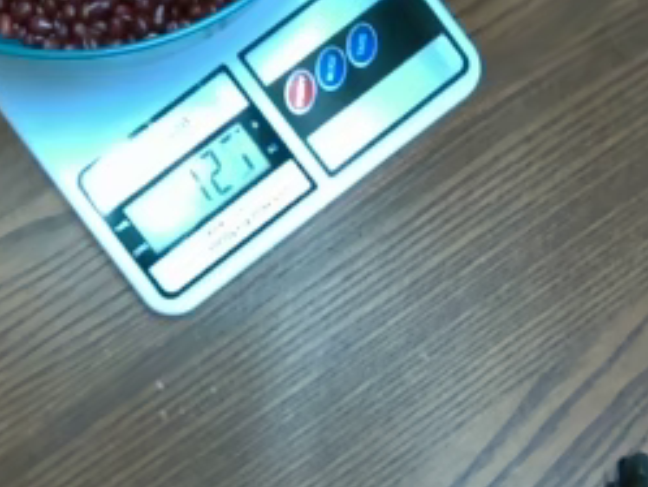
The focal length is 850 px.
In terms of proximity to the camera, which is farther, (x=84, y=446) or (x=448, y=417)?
(x=448, y=417)

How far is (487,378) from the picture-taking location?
12.79 inches

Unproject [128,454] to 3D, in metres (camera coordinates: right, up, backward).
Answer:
(-0.071, -0.077, -0.303)

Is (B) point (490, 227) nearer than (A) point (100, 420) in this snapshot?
No

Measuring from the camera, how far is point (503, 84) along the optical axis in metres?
0.337

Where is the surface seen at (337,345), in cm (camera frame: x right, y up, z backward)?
(0.4, -3.7, -31.8)

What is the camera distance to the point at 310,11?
30.6cm

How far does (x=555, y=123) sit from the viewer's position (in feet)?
1.110

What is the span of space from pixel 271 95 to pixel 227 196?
0.131ft

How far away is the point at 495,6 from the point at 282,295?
0.461 ft

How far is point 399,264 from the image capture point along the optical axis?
0.324 meters

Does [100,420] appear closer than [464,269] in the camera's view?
Yes

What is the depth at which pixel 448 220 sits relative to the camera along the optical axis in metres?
0.328

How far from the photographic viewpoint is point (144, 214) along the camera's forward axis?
0.294m

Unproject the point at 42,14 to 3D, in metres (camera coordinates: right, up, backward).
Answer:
(-0.091, 0.074, -0.261)

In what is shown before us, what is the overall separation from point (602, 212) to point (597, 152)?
2.3 cm

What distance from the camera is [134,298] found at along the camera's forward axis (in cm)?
30.8

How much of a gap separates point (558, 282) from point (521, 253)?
17 mm

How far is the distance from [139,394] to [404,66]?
15.4 centimetres

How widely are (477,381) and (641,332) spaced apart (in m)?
0.065

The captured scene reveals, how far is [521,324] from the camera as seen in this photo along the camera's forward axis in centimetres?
32.9
